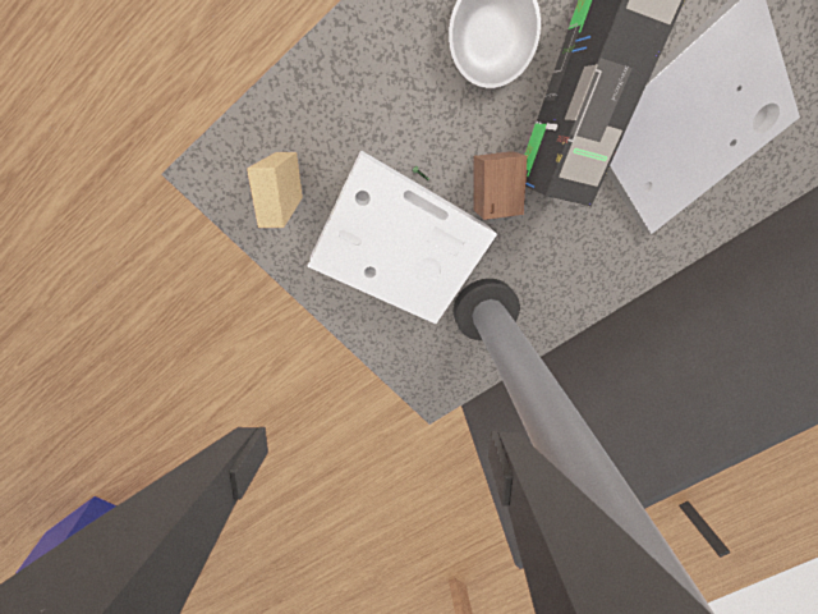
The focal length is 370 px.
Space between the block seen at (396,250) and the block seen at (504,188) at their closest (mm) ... 7
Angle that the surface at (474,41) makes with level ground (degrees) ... 0
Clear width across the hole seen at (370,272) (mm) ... 15
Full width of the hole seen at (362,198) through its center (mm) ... 16
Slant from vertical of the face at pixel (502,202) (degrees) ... 90
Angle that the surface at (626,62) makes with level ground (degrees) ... 0
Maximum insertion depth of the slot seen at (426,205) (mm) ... 15
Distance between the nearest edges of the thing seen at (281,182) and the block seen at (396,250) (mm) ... 35
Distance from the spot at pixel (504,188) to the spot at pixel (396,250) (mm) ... 133
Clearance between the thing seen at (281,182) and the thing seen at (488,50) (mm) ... 180
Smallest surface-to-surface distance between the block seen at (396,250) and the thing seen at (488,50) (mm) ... 110
